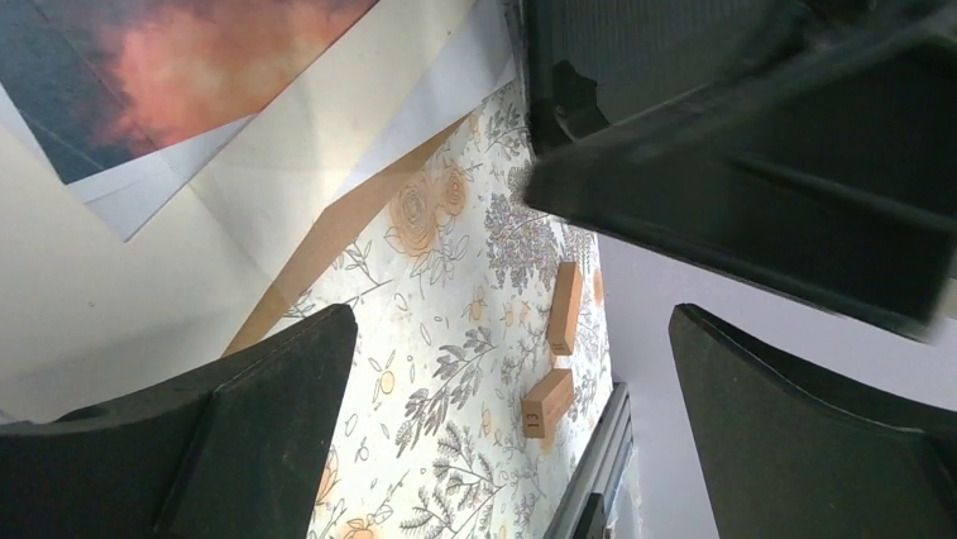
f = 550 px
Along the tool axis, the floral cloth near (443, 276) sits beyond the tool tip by 8 cm.
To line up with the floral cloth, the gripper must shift left.
